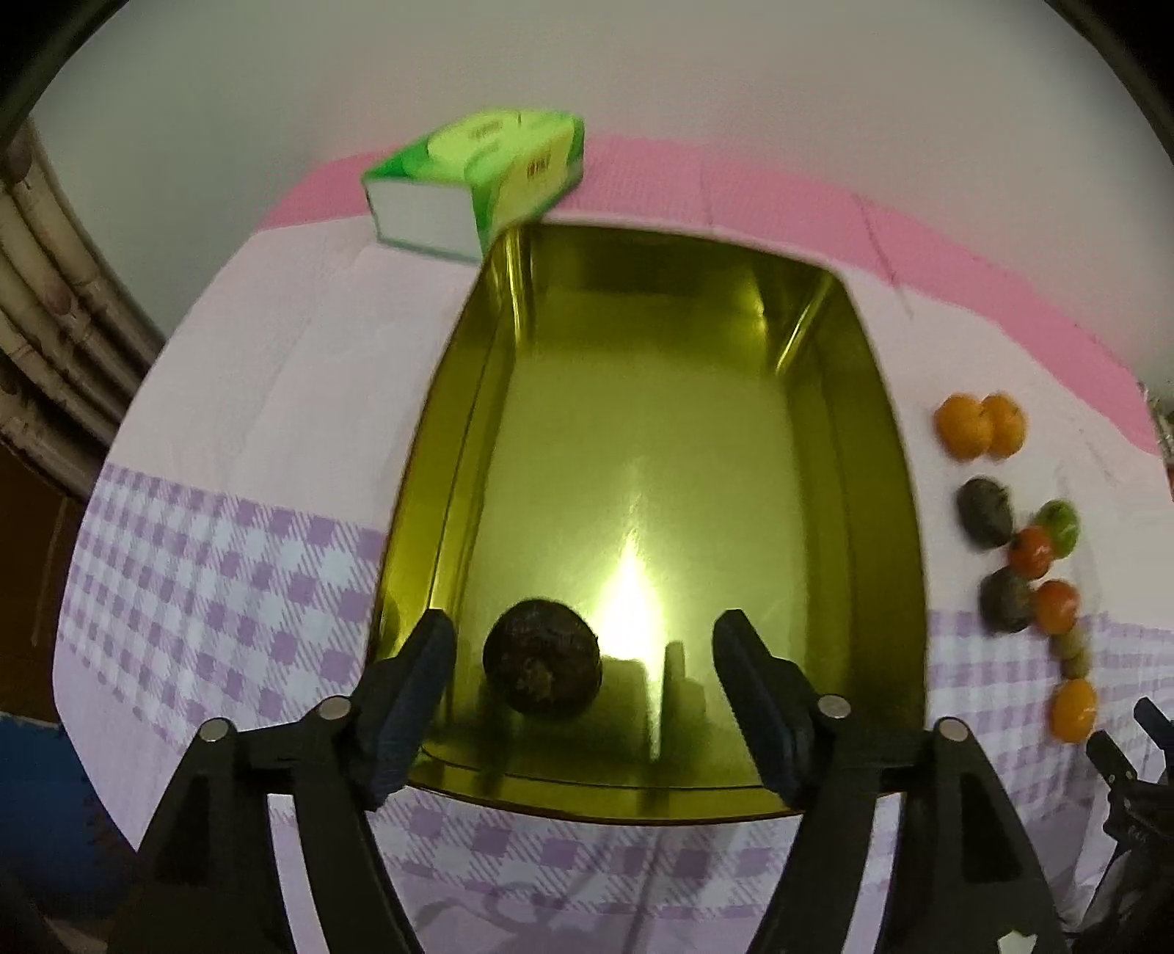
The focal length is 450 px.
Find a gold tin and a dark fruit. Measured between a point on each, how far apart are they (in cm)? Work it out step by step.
Gold tin: pixel (892, 470), depth ≈ 14.8 cm
Dark fruit: pixel (544, 655), depth ≈ 13.4 cm
Offset in the image plane ≈ 14.6 cm
Depth offset = 14.8 - 13.4 = 1.4 cm
Straight-line distance = √(offset in the image plane² + depth offset²) = √(14.6² + 1.4²) = 14.7 cm
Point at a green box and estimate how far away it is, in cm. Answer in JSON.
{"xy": [478, 180], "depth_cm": 19.6}
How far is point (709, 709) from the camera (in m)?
0.15
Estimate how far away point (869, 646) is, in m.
0.15
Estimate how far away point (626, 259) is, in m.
0.21
